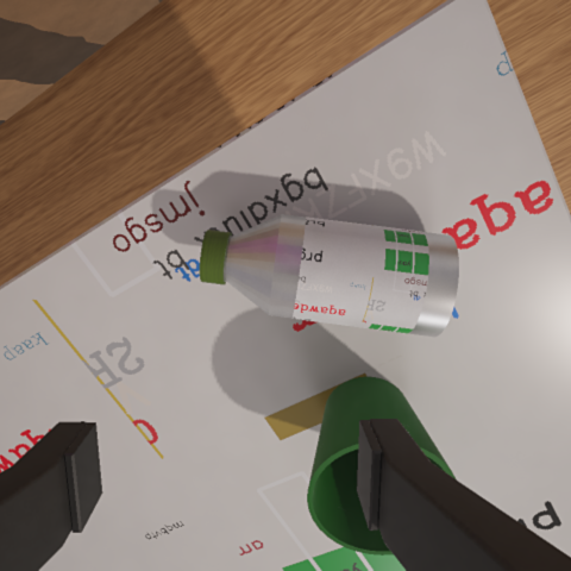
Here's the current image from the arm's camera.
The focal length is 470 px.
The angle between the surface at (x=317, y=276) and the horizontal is 13°.
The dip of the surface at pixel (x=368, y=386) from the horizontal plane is 81°.
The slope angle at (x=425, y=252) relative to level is 54°.
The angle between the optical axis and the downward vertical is 22°.
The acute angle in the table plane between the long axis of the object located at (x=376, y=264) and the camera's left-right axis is 7°.
